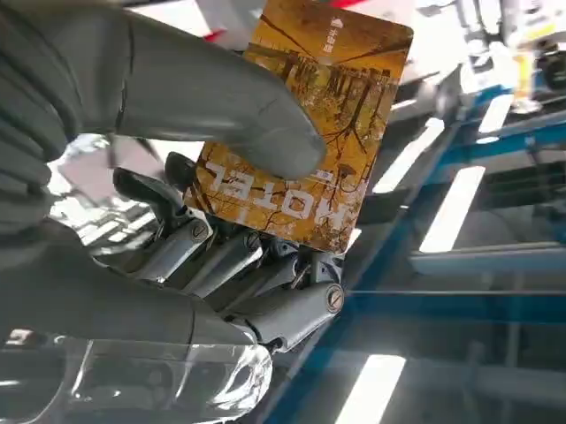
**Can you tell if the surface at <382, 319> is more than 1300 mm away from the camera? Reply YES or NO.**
YES

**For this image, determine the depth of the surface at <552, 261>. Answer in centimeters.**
192.9 cm

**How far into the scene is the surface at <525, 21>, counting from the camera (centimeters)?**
152.2 cm

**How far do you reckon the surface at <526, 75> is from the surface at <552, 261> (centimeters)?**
99.1 cm

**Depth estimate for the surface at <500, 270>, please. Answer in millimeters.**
2165 mm

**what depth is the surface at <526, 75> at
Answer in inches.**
65.8 in

